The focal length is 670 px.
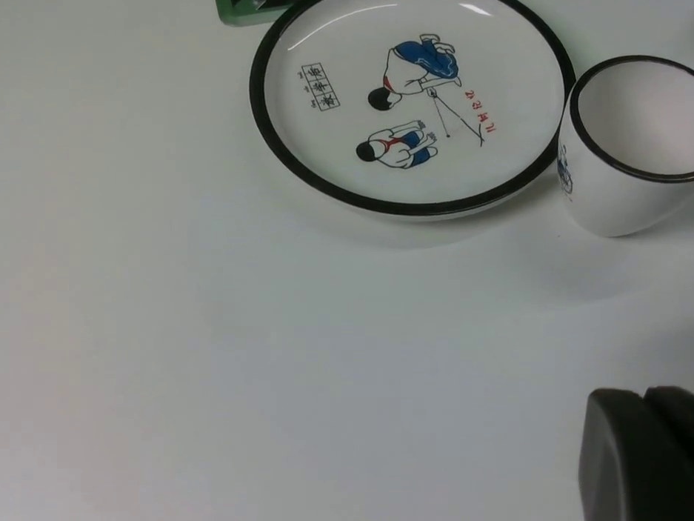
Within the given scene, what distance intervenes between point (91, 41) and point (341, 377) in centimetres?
27.9

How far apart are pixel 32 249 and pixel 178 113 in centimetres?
11.4

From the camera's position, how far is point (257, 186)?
38.2cm

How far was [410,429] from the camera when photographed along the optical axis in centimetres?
31.2

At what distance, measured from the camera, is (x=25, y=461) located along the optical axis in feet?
1.017

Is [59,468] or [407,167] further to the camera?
[407,167]

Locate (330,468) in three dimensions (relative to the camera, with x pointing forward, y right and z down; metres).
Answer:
(0.304, -0.007, 0.095)

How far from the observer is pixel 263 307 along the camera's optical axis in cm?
34.5

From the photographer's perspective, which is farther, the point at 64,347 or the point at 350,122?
the point at 350,122

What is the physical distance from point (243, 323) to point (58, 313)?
0.093 metres

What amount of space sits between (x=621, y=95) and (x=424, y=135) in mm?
110

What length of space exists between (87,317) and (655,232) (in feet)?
0.996

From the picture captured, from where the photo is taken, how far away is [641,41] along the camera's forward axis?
0.433 meters

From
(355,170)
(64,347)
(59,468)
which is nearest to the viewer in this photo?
(59,468)

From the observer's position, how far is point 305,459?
30.6cm

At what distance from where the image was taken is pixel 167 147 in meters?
0.397

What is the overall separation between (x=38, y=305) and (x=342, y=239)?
158mm

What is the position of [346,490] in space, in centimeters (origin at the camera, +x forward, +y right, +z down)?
(29.9, 0.0, 10.3)

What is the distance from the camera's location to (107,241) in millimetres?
366

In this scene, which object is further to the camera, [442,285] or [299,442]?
[442,285]

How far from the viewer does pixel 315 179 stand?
356 mm

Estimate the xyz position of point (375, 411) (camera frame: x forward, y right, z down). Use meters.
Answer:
(0.317, 0.014, 0.072)

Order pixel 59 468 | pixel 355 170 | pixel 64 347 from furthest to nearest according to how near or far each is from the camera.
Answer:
pixel 355 170
pixel 64 347
pixel 59 468
